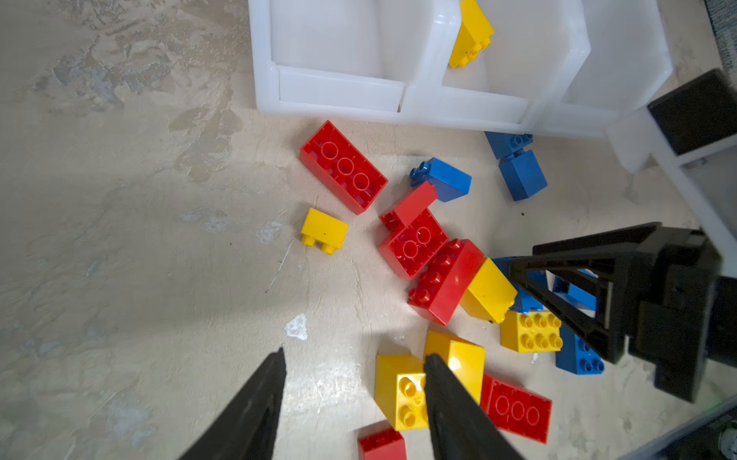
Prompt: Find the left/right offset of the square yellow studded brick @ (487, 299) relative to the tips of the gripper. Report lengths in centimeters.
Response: 10.5 centimeters to the right

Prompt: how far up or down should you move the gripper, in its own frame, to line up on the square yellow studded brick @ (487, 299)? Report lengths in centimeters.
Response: 5.4 centimeters down

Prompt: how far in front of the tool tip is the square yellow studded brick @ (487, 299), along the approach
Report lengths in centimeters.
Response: About 9.4 centimeters

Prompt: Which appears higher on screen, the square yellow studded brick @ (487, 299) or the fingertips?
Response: The square yellow studded brick @ (487, 299)

